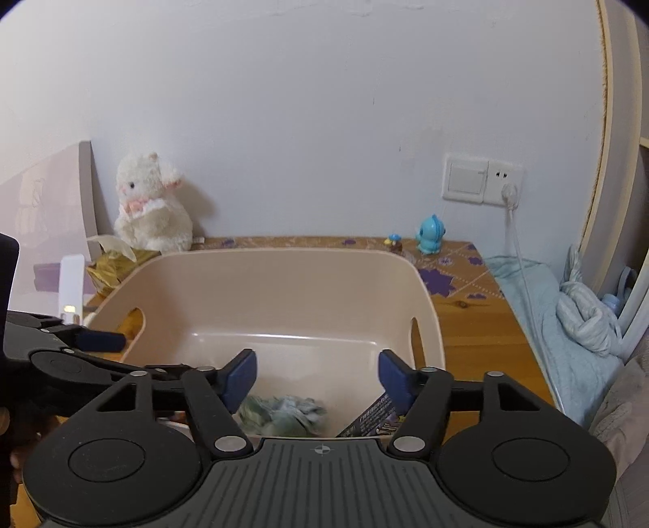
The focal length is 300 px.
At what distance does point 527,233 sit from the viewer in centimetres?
54.8

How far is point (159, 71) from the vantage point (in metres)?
0.431

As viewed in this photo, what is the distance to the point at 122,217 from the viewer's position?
0.489m

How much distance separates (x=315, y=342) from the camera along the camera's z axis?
35.9 centimetres

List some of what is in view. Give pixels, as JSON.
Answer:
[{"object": "cloth", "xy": [284, 414]}]

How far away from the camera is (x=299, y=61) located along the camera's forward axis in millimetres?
422

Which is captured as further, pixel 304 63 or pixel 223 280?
pixel 304 63

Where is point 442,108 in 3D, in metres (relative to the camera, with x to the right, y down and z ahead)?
(0.219, -0.319, 0.442)

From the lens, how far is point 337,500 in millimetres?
43

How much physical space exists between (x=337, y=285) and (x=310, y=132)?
0.330 m

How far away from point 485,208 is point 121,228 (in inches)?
28.79

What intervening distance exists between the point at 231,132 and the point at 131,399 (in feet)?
1.818

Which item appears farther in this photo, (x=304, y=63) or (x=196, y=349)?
(x=304, y=63)

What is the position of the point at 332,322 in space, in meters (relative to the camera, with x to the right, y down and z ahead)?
(0.013, 0.042, 0.351)

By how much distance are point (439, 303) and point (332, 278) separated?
0.623ft

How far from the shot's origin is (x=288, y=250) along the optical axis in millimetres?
311

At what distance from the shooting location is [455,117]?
0.447 meters

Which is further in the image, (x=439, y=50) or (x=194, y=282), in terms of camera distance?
(x=439, y=50)
